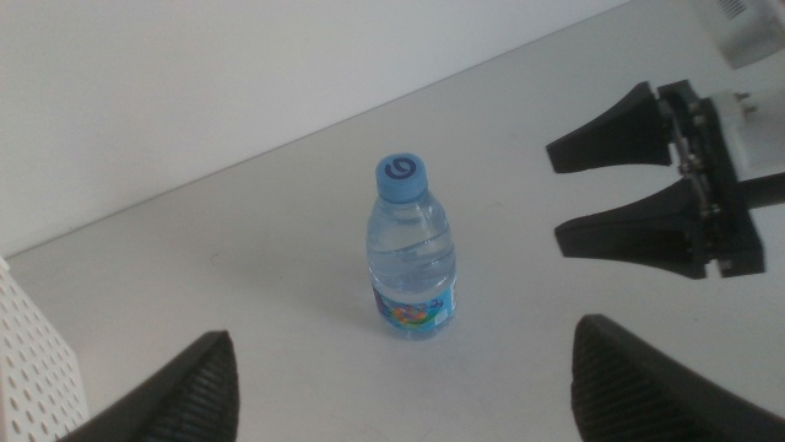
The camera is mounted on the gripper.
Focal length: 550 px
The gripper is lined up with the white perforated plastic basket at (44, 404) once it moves 23.1 cm to the left and 17.0 cm down.
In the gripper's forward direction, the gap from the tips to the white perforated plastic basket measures 19.6 cm.
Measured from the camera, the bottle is 36.6 cm away.
